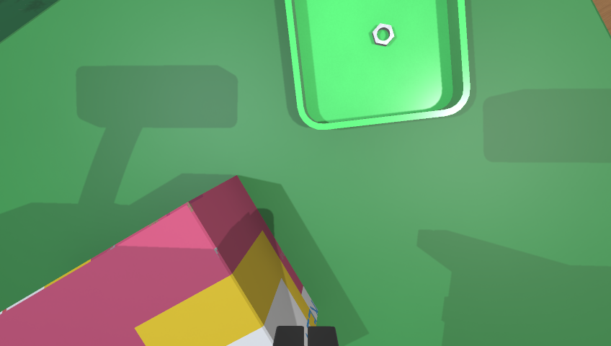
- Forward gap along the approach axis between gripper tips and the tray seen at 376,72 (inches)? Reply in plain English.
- I'd say 5.4 inches.
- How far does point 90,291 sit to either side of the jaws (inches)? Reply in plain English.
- 3.4 inches to the left, approximately.
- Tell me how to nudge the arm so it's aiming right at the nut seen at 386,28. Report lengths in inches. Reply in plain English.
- You'd go 1.6 inches to the right and 3.1 inches up.
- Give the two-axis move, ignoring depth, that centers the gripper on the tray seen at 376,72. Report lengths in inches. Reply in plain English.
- About 1.4 inches to the right and 2.2 inches up.
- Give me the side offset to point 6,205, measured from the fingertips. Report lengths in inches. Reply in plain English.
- Around 7.0 inches to the left.
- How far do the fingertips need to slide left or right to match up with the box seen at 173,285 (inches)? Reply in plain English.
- Looks like 2.0 inches to the left.
